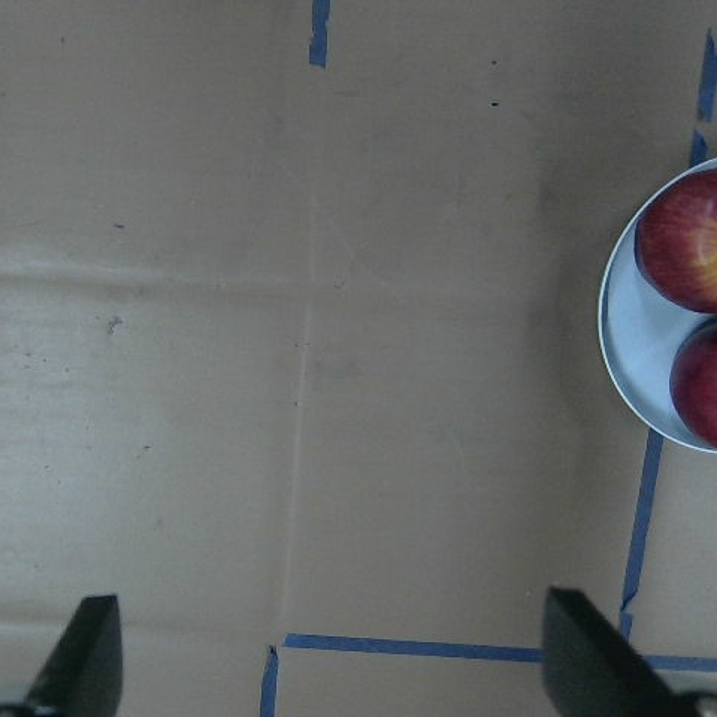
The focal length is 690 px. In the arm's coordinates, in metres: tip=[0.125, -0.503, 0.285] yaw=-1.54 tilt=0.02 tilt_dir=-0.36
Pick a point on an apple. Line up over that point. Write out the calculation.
Apple: pixel (693, 232)
Where the gripper would land: (296, 412)
Error right in the image ≈ 0.205 m
Error up in the image ≈ 0.103 m
Image right, in the arm's axes = (cos(yaw), sin(yaw)) = (cos(-1.54), sin(-1.54)) = (0.031, -1.000)
Image up, in the arm's axes = (-sin(yaw), cos(yaw)) = (1.000, 0.031)
Move = error right · image right + error up · image up = 0.205 · (0.031, -1.000) + 0.103 · (1.000, 0.031) = (0.109, -0.202) m
New position = tip + move = (0.125, -0.503) + (0.109, -0.202) = (0.234, -0.705) m
Distance to move = √(0.109² + (-0.202)²) = 0.230 m
Lined up before moving (within 0.02 m)? 0.230 ≥ 0.02, so no
